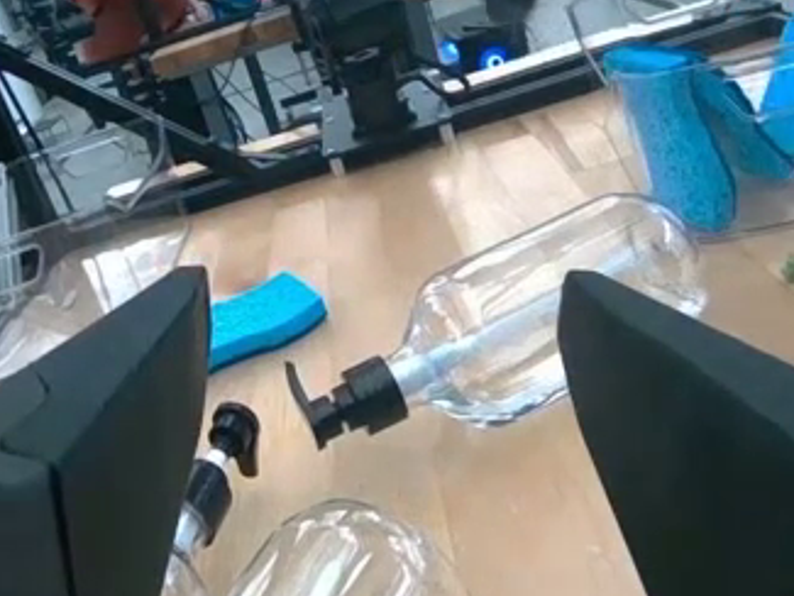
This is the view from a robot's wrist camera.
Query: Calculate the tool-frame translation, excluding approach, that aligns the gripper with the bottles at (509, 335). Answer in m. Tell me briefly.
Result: It's 0.080 m right and 0.133 m down.
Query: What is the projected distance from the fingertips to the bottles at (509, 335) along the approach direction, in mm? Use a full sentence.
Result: The axial distance from the jaws to the bottles at (509, 335) is 215 mm.
